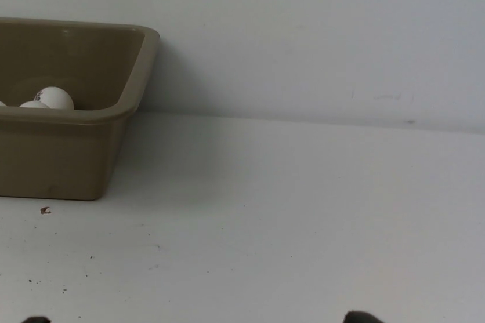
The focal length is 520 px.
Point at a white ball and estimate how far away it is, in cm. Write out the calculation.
Position in the image: (52, 95)
Opposite edges: (35, 96), (71, 99)
Span in pixels = √((71 - 35)² + (99 - 96)²) = 36 px
Actual span ≈ 3.8 cm
Distance = focal length × actual span / span in pixels = 520 × 3.8 / 36 = 54.9 cm
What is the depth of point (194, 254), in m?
0.39
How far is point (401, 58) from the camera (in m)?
0.54
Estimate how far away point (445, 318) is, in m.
0.35
